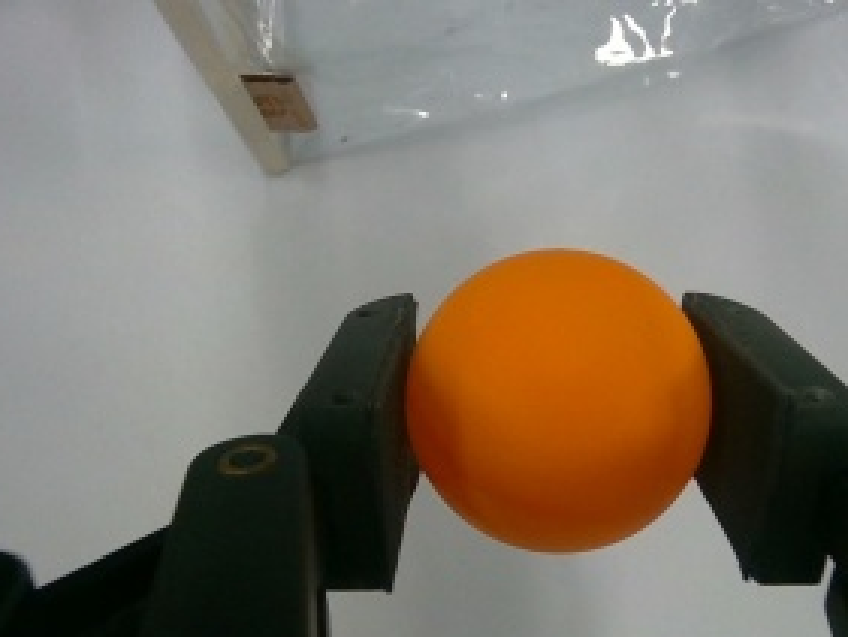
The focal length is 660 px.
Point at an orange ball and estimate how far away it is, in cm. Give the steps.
Pixel: (559, 396)
Endpoints: (408, 400), (710, 400)
Size in pixels = 710 - 408 = 302 px
Actual size ≈ 4.2 cm
Depth = focal length * actual size / size in pixels = 660 * 4.2 / 302 = 9.2 cm
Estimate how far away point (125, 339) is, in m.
0.274
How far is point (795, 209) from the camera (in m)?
0.246
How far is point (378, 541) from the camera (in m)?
0.079
